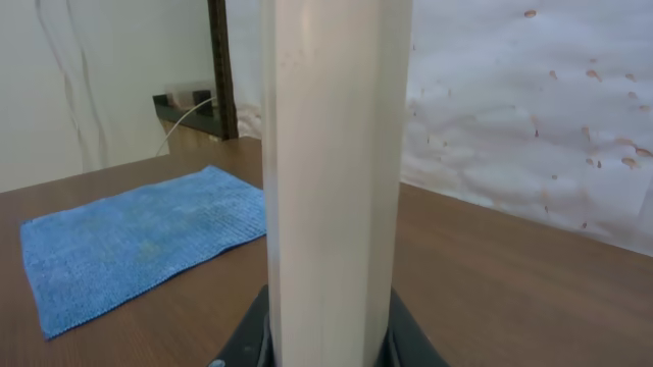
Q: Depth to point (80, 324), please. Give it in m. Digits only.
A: 0.301
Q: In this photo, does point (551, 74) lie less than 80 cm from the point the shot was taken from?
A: yes
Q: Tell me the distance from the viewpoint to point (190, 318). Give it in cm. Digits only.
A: 30.3
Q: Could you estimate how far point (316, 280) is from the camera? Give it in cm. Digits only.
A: 6.2
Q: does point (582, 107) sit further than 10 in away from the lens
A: yes
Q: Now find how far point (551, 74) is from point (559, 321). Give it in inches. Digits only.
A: 10.6
